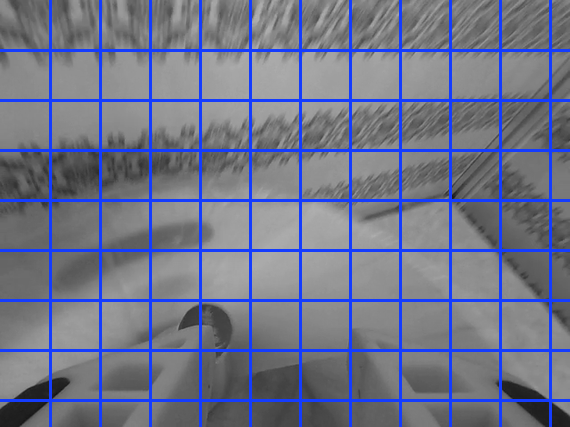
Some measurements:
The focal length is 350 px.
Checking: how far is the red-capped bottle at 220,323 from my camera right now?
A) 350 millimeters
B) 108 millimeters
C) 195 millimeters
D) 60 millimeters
C)

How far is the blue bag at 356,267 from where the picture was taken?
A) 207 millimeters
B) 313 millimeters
A)

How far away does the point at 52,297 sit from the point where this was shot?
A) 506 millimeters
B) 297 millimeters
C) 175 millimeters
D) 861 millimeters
C)

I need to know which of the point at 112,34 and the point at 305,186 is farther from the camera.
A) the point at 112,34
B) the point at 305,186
B)

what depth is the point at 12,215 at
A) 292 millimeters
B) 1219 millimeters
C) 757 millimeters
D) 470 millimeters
A)

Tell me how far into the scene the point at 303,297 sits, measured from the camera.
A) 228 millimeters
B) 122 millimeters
A)

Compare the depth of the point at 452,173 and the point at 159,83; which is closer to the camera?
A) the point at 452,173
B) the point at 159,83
B)

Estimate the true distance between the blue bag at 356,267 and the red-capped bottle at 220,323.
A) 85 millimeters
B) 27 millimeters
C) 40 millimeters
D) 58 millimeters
A)

